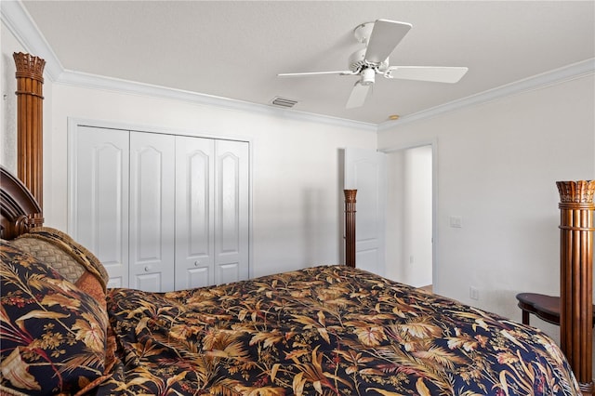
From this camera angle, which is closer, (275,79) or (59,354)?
(59,354)

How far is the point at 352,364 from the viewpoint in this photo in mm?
1016

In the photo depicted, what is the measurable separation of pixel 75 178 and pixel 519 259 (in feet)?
13.0

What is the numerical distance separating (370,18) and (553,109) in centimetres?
194

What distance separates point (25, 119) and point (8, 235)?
0.59 meters

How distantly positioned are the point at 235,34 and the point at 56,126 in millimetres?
1720

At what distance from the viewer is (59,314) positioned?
74cm

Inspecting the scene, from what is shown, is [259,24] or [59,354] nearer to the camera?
[59,354]

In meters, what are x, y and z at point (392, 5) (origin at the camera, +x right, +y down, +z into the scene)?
(0.52, -1.04, 1.63)

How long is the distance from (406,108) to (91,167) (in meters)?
3.24

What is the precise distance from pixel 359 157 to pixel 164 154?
231 cm

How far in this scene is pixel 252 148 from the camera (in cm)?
333

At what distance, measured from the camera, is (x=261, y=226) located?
3404 mm

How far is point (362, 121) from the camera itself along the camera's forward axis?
404cm

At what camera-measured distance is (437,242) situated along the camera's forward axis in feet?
11.3

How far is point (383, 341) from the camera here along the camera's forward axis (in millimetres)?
1182

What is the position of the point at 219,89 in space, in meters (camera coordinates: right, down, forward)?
(-0.74, -1.03, 2.87)

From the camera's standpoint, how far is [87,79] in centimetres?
252

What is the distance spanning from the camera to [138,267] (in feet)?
9.14

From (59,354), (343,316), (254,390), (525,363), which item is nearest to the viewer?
(59,354)

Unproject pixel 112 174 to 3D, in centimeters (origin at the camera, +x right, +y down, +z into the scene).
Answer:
(-165, -21, 268)

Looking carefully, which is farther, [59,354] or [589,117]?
[589,117]

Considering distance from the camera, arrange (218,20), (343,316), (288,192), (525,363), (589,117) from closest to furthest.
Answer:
(525,363) → (343,316) → (218,20) → (589,117) → (288,192)
